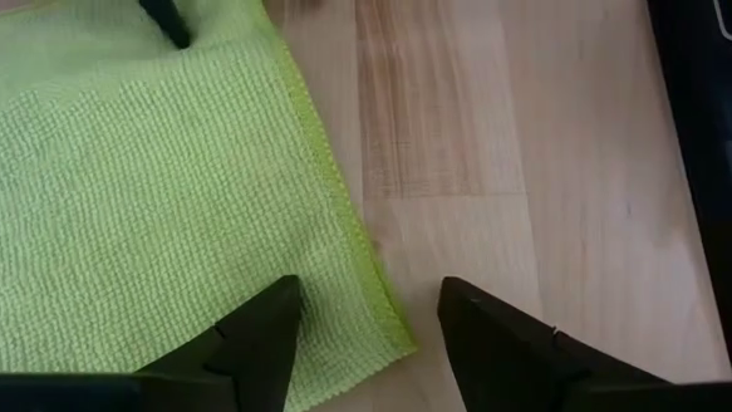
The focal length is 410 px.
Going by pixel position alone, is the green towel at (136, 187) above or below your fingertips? above
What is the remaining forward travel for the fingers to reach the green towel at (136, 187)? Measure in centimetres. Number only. 1.6
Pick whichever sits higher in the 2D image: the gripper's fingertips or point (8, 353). the gripper's fingertips
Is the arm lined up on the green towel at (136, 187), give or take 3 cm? no
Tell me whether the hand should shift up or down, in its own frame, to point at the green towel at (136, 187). up
